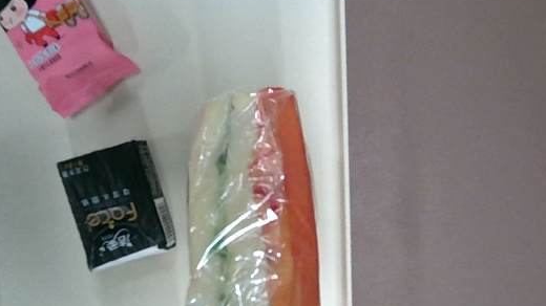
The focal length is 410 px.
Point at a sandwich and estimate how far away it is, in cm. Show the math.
Location: (250, 259)
Edge pixels: (190, 261), (317, 261)
Apparent size = 317 - 190 = 127 px
Real size ≈ 4.0 cm
Depth = focal length × real size / apparent size = 410 × 4.0 / 127 = 12.9 cm
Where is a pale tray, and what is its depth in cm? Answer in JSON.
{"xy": [7, 281], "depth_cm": 28.3}
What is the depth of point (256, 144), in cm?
13.5
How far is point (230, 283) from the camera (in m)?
0.118
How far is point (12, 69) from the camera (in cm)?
26.9
